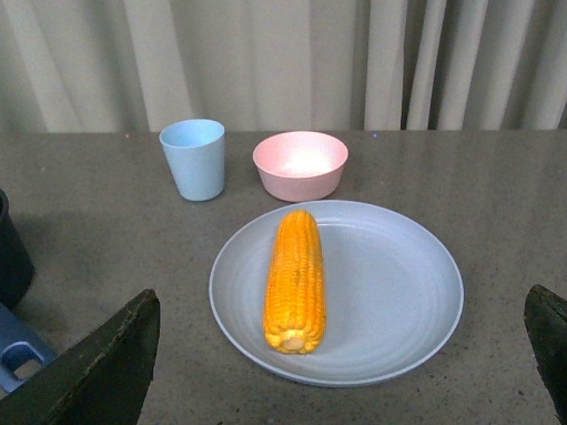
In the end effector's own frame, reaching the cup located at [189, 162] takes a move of 5.5 inches to the left, 5.7 inches down and 15.0 inches forward.
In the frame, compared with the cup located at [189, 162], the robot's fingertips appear lower.
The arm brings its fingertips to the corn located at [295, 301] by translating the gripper 0.6 inches to the left, 6.8 inches down and 7.3 inches forward.
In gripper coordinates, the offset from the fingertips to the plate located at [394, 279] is 3.0 inches to the right, 8.1 inches down and 9.9 inches forward.
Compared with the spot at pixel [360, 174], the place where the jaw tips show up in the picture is lower.
